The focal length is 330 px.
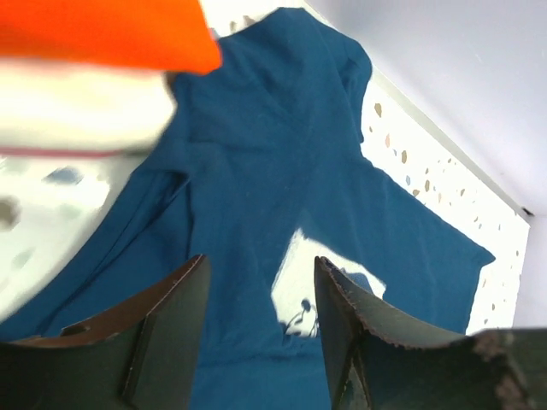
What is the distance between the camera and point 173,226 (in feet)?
0.814

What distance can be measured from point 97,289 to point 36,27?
0.511 feet

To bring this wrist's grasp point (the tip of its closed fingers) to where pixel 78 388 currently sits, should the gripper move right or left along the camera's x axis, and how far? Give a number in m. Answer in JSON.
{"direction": "left", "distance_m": 0.024}

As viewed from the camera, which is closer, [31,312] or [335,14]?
[31,312]

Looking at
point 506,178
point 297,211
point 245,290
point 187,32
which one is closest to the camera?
point 187,32

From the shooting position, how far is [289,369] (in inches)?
12.99

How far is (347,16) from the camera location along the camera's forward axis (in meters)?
0.351

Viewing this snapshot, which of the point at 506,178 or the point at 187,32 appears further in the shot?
the point at 506,178

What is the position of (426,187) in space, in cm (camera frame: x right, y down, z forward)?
(21.2, -2.9, 47.5)

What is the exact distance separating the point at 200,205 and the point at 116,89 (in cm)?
10.1

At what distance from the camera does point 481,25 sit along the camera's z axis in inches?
12.67

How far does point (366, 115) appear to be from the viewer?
387 mm

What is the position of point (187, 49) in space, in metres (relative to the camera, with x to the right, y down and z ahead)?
(-0.055, -0.096, 0.199)

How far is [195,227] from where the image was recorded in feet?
0.842

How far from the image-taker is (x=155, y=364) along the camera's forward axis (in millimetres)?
78

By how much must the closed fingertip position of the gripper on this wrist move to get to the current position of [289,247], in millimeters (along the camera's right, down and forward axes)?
(18, 14, 173)

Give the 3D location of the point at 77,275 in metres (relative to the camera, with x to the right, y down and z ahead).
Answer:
(-0.132, 0.044, 0.215)

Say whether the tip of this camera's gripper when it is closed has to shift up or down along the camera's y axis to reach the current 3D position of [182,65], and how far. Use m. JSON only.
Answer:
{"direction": "up", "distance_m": 0.113}

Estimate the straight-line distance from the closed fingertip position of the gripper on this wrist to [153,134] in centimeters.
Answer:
11.8

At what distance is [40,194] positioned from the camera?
0.204 metres

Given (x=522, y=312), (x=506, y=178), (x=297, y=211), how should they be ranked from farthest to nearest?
(x=522, y=312), (x=506, y=178), (x=297, y=211)

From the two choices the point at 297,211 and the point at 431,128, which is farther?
the point at 431,128

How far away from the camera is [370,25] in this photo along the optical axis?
0.356 m

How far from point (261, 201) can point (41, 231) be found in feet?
0.537

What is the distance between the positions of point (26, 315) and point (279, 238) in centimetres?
19.3

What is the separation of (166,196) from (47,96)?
0.096 m

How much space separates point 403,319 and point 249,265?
216 millimetres
